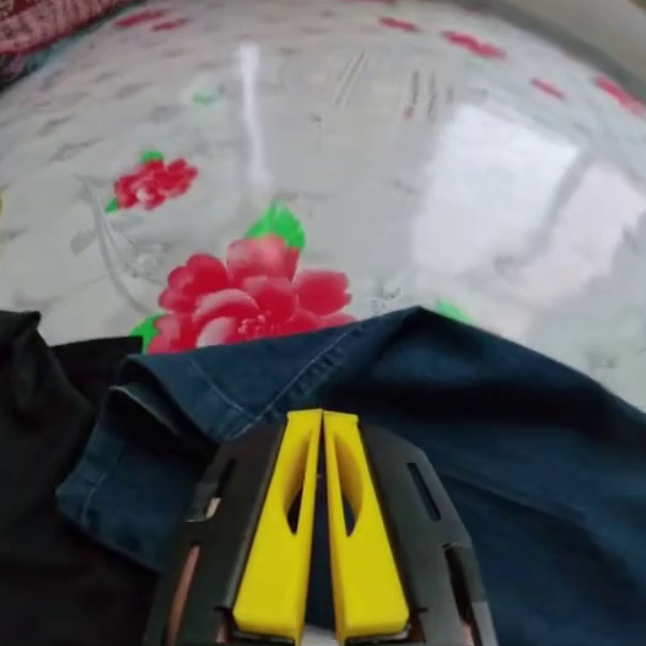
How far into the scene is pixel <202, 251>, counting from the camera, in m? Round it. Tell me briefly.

From where the picture was taken, pixel <202, 251> is about 0.25 metres away.

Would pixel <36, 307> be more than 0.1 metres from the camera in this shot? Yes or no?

Yes

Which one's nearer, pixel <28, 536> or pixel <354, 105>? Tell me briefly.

From the camera's viewpoint, the closer of pixel <28, 536> and pixel <354, 105> is pixel <28, 536>.

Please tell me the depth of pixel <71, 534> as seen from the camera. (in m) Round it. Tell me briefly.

Pixel <71, 534> sits 0.14 metres from the camera.

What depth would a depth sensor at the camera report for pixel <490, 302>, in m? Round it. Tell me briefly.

Pixel <490, 302> has a depth from the camera of 0.25 metres.

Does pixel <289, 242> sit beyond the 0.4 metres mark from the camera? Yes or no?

No

